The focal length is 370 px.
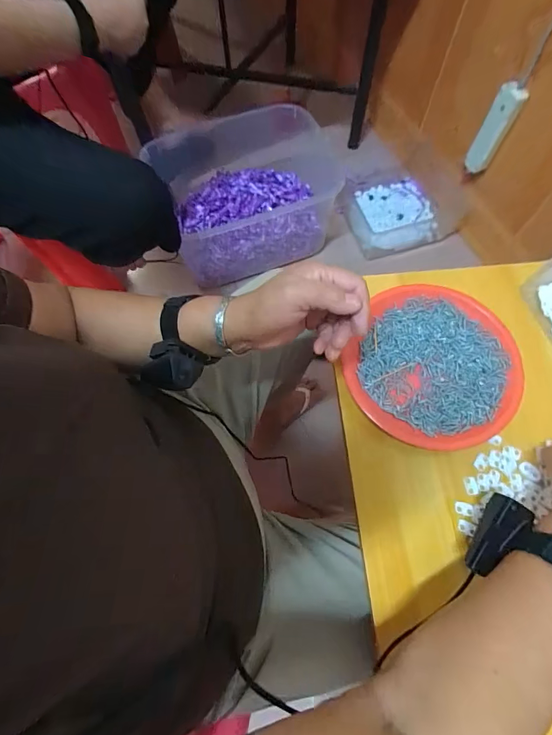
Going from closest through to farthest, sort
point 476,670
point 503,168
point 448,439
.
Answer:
1. point 476,670
2. point 448,439
3. point 503,168

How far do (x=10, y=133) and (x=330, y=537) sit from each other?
714mm

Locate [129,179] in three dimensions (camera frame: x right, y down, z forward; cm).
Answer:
(-24.5, -31.6, 62.0)

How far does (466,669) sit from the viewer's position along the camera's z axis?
0.24 meters

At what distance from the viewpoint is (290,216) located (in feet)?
3.37

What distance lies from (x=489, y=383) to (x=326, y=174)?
1174 millimetres

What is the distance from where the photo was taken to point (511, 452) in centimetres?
39.8

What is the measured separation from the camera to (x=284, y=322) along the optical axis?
297 mm

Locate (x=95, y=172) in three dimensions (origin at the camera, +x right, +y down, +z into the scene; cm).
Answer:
(-29.3, -31.7, 59.9)

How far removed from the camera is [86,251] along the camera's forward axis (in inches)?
25.70

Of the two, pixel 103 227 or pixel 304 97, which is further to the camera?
pixel 304 97

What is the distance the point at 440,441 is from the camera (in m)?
0.39

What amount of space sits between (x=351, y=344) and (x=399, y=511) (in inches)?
7.57

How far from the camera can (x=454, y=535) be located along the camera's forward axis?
37.7 cm

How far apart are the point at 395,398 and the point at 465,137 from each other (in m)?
1.24

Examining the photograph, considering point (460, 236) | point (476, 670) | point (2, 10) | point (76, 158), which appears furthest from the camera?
point (460, 236)

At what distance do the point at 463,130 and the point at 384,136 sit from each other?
254 mm

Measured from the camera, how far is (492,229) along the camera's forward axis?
1049mm

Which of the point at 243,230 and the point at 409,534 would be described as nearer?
the point at 409,534

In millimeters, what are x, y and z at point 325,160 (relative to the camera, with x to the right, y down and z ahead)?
(173, -727, 1298)

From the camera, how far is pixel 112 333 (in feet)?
1.19

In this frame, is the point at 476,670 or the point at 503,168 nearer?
the point at 476,670

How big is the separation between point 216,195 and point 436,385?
848 millimetres
